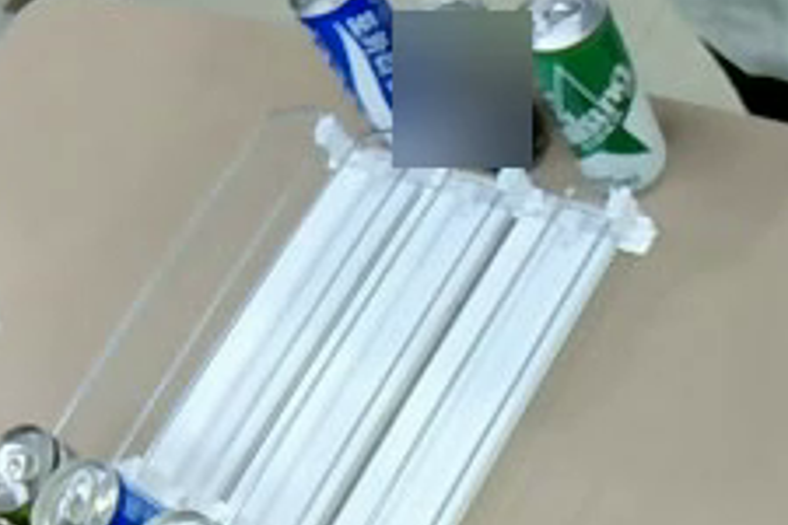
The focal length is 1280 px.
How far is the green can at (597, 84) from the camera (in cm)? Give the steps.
True span ~ 5.2 cm
Endpoints: (549, 105), (636, 68)
Span in pixels = sqrt((636 - 549)**2 + (105 - 68)**2) = 95 px
Depth = focal length * true span / span in pixels = 1280 * 5.2 / 95 = 70.1 cm
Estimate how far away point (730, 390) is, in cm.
65.4
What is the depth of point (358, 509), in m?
0.68
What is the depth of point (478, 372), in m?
0.70
